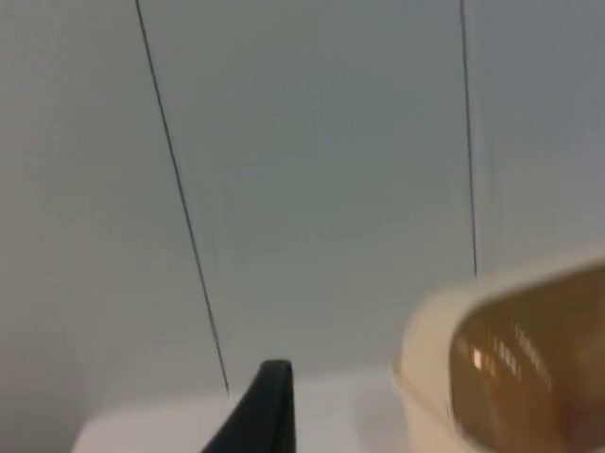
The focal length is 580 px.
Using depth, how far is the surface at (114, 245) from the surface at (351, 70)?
approx. 39.3 centimetres
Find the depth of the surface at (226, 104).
approx. 74.3 centimetres
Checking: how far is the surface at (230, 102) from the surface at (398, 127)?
approx. 22.5 centimetres
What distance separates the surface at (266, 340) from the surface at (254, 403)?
approx. 78.7 centimetres
